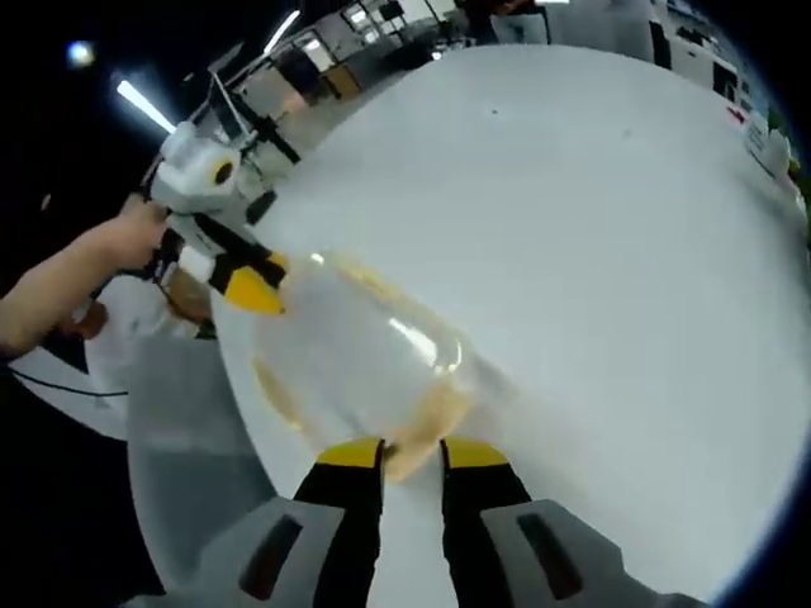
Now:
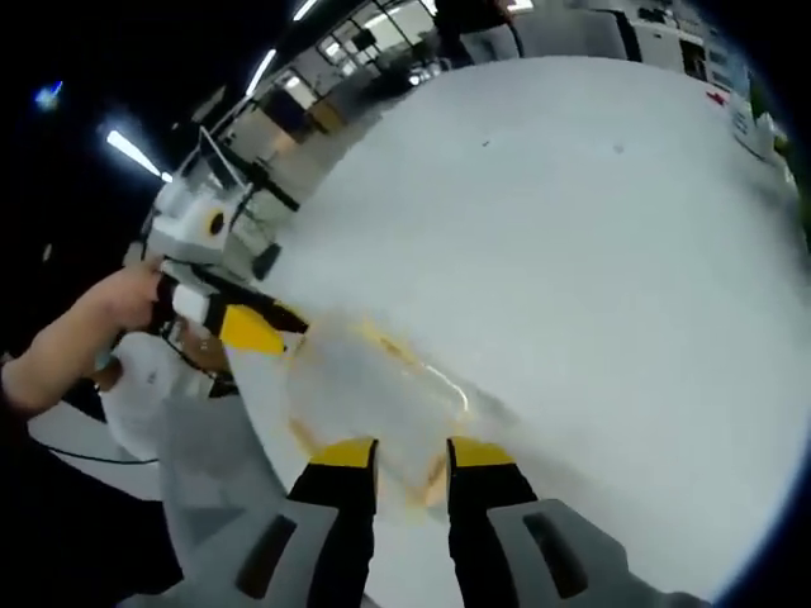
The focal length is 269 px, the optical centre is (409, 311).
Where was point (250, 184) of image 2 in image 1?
[254, 132]
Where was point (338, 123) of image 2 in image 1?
[353, 88]
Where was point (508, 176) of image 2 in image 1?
[512, 144]
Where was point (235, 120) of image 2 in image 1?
[248, 77]
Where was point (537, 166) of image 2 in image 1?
[542, 139]
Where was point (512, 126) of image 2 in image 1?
[524, 101]
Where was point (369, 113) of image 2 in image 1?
[385, 81]
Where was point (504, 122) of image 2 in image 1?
[517, 97]
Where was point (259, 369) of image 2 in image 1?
[240, 312]
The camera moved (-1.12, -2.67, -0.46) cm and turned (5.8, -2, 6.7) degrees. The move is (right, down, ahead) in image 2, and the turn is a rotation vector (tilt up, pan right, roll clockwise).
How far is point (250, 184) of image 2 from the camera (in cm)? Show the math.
Same point in image 1: (254, 132)
Lens distortion: too large to triangulate
Estimated depth ≈ 58.9 cm
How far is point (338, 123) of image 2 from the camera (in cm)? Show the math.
Same point in image 1: (353, 88)
Lens distortion: too large to triangulate
Estimated depth ≈ 371.3 cm
